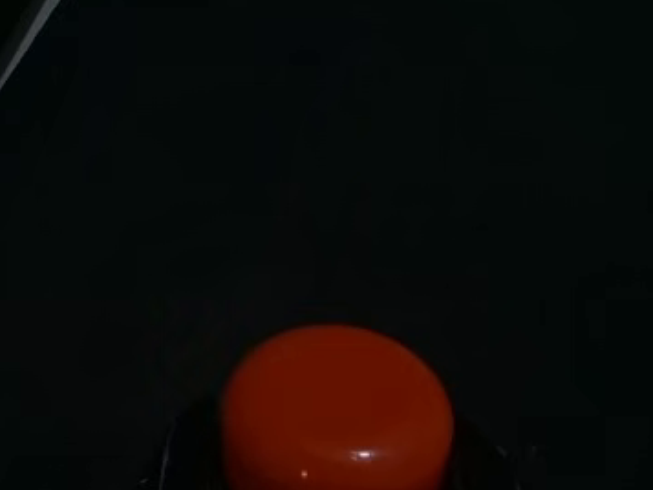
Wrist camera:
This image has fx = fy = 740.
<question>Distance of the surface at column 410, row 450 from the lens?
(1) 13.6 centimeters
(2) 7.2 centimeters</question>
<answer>(2)</answer>
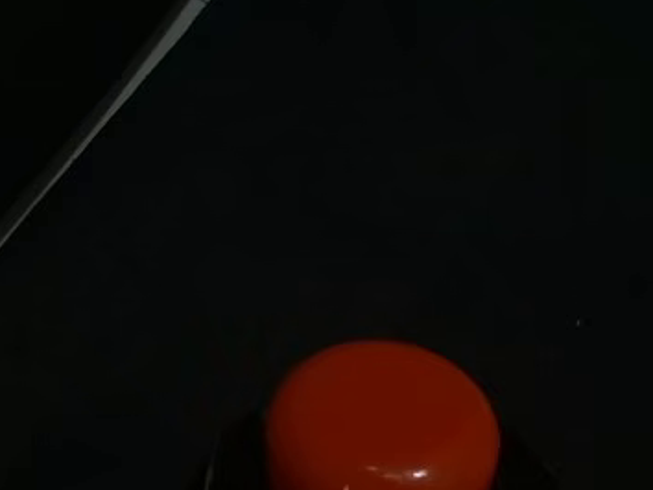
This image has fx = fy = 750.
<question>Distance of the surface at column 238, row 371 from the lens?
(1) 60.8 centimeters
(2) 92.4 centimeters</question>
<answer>(1)</answer>
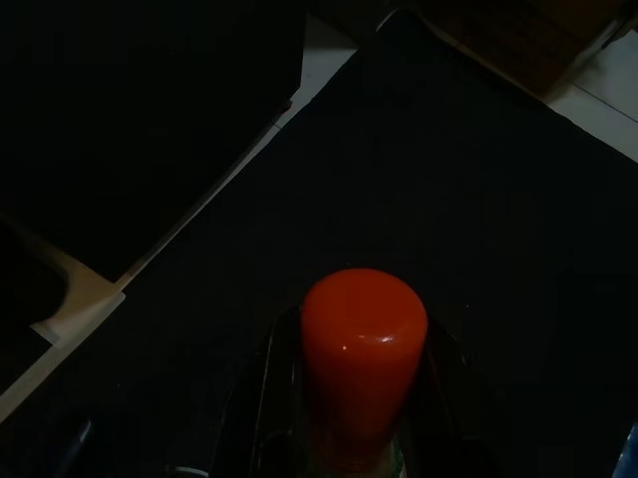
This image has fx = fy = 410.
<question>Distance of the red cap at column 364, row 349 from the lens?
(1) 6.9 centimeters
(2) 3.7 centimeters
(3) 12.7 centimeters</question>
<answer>(1)</answer>
